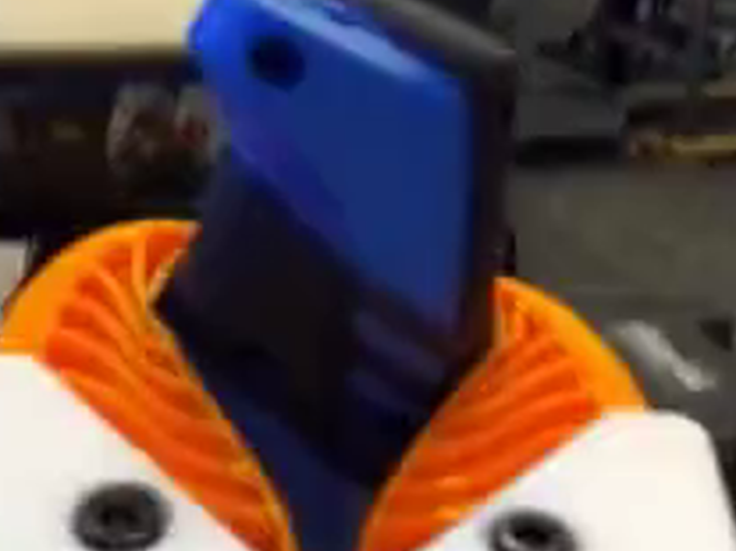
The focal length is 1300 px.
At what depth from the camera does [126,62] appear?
2.44m

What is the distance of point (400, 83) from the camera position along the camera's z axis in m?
0.16

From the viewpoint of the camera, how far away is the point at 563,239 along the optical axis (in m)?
3.65

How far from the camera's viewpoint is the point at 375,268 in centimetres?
16.4

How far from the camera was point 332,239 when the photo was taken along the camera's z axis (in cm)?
16.4

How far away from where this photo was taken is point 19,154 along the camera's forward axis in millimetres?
2764

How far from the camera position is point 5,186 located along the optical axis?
8.881 ft

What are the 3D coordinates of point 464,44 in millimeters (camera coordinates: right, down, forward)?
(12, -29, 164)

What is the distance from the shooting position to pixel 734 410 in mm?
841

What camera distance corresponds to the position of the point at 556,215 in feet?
12.56
